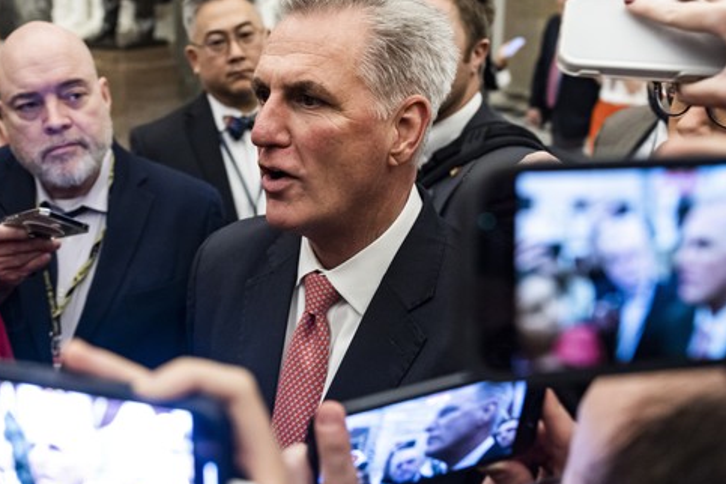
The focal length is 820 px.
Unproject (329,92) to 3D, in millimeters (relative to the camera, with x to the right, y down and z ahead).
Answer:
(-70, -307, 1665)

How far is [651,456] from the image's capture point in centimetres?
71

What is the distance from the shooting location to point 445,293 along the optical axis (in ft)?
5.25

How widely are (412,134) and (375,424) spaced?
99 cm

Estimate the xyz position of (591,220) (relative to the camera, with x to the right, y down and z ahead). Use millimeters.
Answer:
(178, -17, 655)

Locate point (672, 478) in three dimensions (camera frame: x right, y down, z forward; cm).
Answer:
(25, 19, 68)

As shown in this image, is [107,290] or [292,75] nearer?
[292,75]

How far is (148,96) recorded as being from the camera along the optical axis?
28.7 feet

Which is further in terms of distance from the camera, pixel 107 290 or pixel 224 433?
pixel 107 290

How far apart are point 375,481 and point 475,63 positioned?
2418 millimetres

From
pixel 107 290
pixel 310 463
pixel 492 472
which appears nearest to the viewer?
pixel 310 463

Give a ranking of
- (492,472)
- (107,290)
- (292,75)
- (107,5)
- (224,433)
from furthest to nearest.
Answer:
(107,5)
(107,290)
(292,75)
(492,472)
(224,433)

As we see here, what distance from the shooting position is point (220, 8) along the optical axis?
3779 millimetres

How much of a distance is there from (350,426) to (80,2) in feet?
32.5

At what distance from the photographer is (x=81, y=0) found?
9623mm

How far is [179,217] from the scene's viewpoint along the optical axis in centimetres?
256

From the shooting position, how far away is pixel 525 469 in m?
1.05

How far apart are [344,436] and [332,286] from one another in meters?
0.86

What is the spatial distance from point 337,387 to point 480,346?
903 mm

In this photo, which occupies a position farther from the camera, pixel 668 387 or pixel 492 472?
pixel 492 472

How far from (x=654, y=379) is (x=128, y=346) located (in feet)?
6.38

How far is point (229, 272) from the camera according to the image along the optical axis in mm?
1876

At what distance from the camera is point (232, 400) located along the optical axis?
0.66 m
